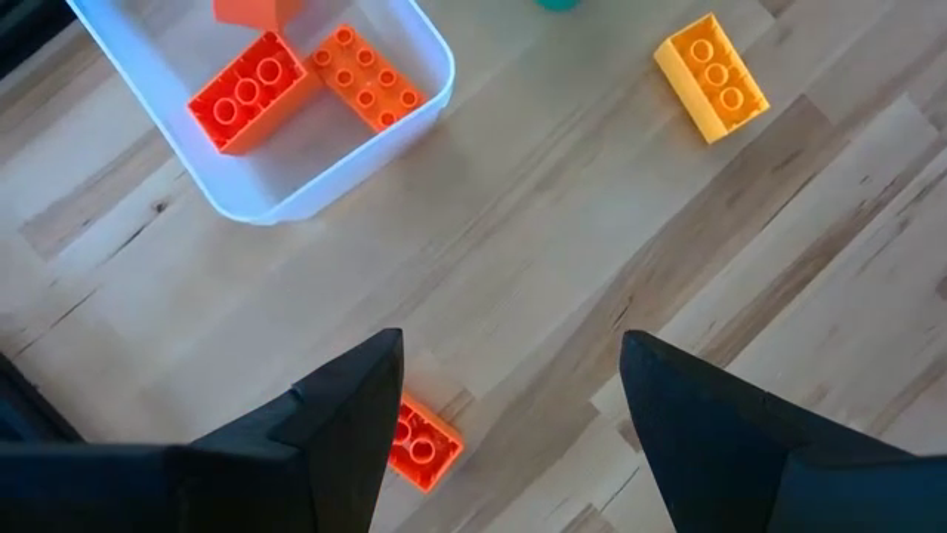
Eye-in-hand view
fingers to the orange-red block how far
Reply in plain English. From the end effector fingertips to the orange-red block it is 6.4 inches.
